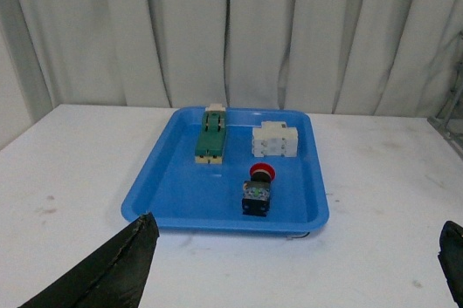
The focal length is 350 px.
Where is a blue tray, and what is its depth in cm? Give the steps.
Pixel: (188, 195)
Opposite edges: (143, 165), (320, 174)
Size in the image = sqrt((320 - 143)^2 + (174 - 165)^2) = 177 px
True size ≈ 26.0 cm
Depth = focal length * true size / size in the image = 350 * 26.0 / 177 = 51.4 cm
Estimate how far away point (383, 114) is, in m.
0.738
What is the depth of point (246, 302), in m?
0.362
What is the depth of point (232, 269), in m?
0.398
